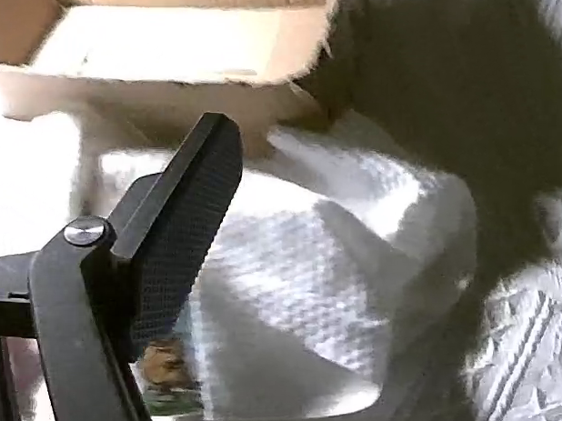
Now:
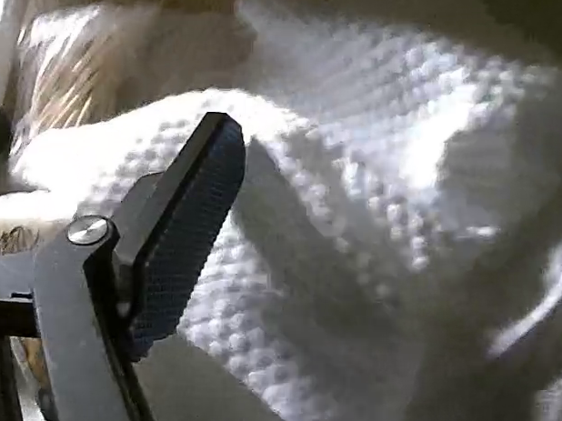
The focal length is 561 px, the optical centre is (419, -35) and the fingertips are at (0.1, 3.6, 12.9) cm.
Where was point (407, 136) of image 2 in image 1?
[374, 209]
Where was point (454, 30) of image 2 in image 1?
[392, 157]
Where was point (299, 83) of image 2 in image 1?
[321, 179]
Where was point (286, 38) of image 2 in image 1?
[307, 155]
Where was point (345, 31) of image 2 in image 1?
[340, 154]
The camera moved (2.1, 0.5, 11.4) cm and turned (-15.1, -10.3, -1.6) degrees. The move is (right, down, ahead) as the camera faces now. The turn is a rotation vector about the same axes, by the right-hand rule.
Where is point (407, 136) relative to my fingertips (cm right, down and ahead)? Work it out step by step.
Same point in image 1: (374, 209)
Lens distortion: too large to triangulate
Depth ~ 10.6 cm
Right of the camera = (x - centre x) * depth / focal length = (407 - 419) * 10.6 / 561 = -0.2 cm
Down from the camera = (y - centre y) * depth / focal length = (136 - (-35)) * 10.6 / 561 = 3.2 cm
From the fingertips = (right, down, depth) - fingertips = (-0.2, 3.2, 10.6) - (0.1, 3.6, 12.9) = (-0.3, -0.4, -2.3) cm
Between the fingers? yes
